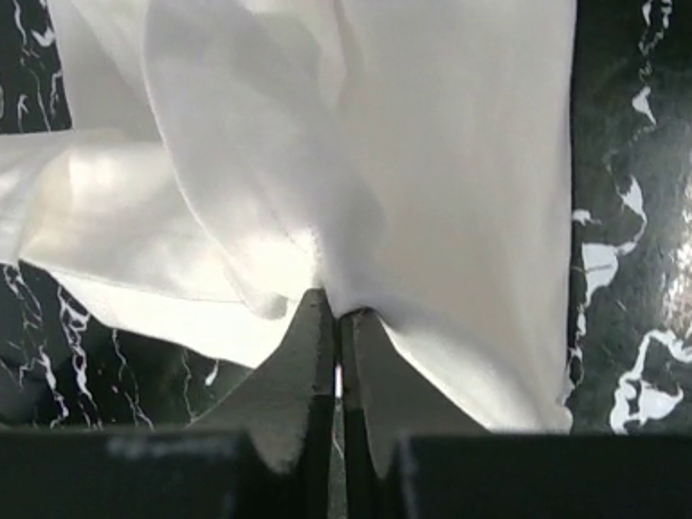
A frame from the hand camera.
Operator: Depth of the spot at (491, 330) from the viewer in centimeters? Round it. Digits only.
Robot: 28
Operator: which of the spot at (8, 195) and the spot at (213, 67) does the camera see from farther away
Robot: spot at (8, 195)
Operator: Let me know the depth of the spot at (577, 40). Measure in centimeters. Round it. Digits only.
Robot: 23
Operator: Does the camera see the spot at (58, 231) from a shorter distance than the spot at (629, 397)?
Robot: yes
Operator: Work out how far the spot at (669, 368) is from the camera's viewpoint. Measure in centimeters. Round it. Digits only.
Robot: 27
